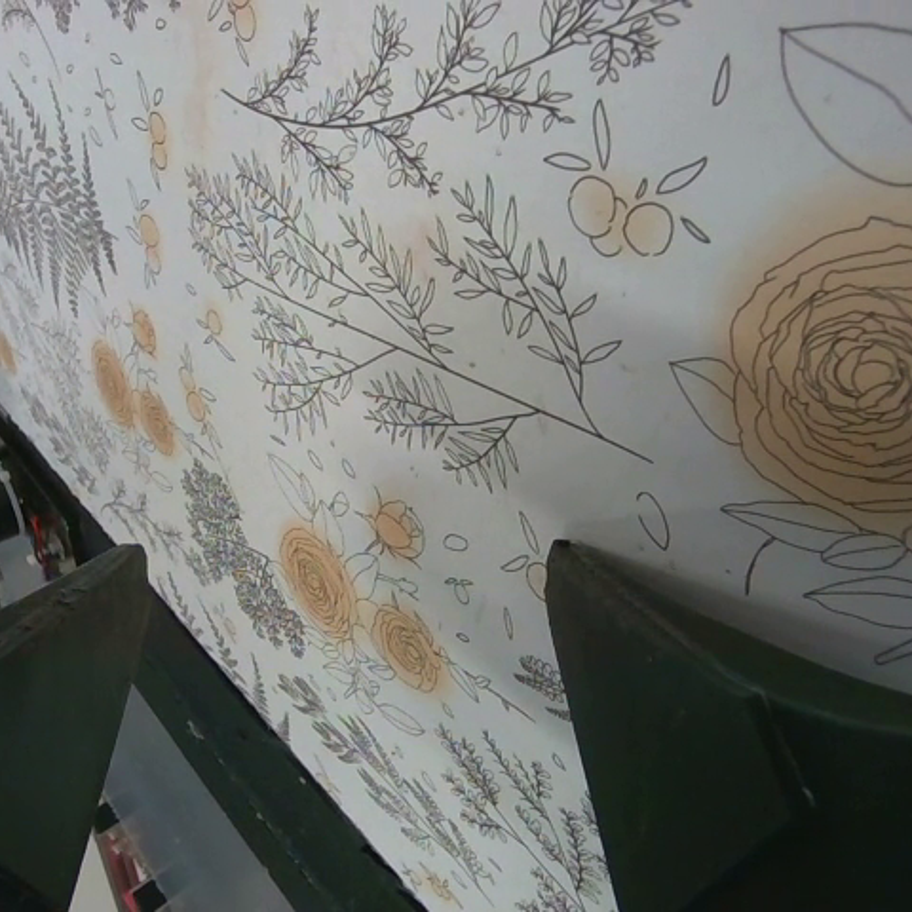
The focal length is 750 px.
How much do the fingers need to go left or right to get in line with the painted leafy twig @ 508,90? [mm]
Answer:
right: 27 mm
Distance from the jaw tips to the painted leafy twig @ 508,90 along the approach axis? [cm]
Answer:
4.6 cm
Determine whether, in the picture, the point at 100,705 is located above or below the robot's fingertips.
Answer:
below
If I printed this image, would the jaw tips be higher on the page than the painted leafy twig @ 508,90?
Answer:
no
